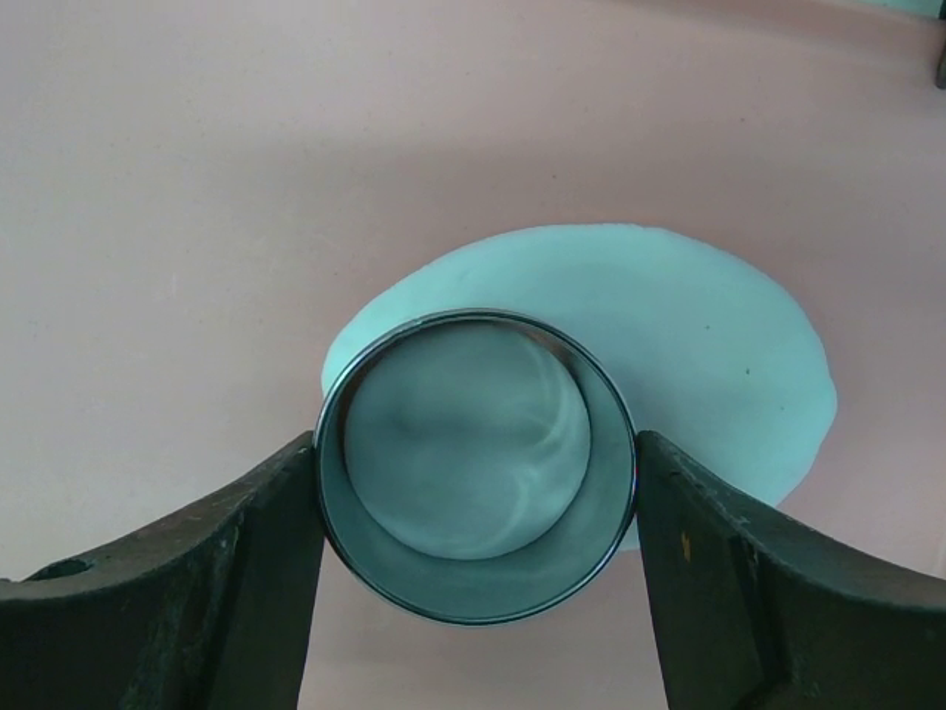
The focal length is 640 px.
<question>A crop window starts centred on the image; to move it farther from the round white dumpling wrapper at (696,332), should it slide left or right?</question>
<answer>Left.</answer>
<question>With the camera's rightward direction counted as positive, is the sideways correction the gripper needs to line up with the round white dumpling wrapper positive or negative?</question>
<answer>Positive.</answer>
